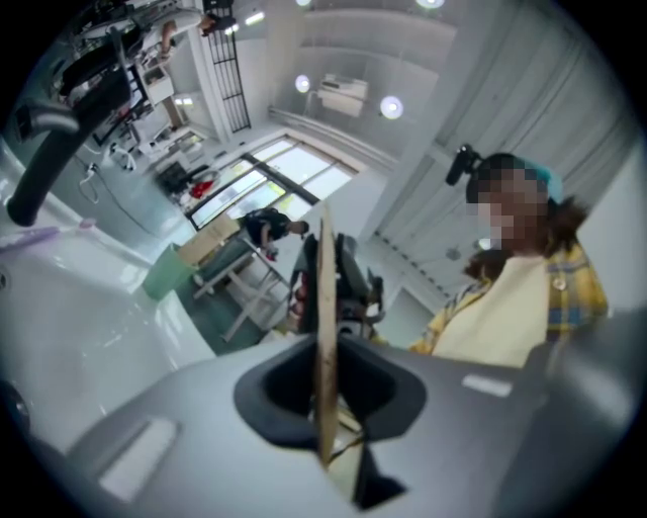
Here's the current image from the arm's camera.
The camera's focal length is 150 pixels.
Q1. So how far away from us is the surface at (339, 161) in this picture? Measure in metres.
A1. Approx. 4.202 metres.

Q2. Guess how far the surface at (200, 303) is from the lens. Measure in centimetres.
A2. Approx. 116.5 centimetres.

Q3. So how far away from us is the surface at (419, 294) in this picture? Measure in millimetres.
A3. Approx. 2587 millimetres.

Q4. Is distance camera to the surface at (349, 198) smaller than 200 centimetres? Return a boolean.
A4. False

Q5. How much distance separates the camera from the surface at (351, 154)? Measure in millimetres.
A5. Approx. 3954 millimetres.

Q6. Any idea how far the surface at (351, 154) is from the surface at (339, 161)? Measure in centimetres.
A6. Approx. 43.3 centimetres.

